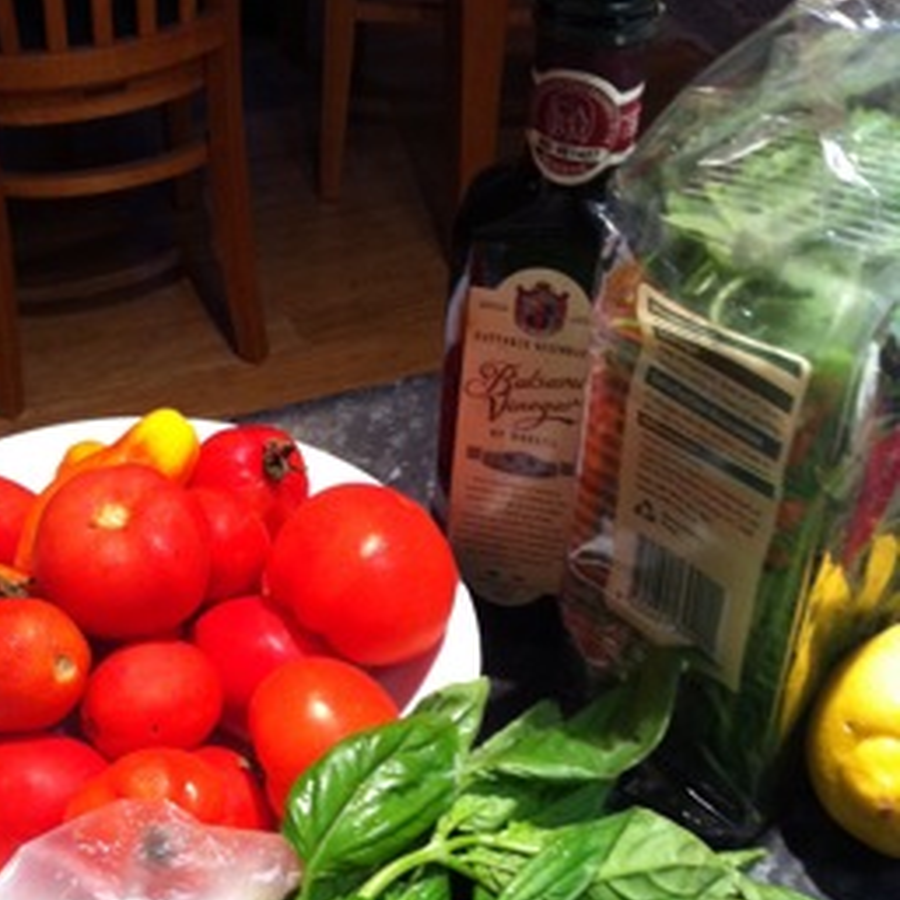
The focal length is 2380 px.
In reality, the red tomato near x=365, y=572 is 0.07m wide.
From the lens, the red tomato near x=365, y=572 is about 0.82m away.
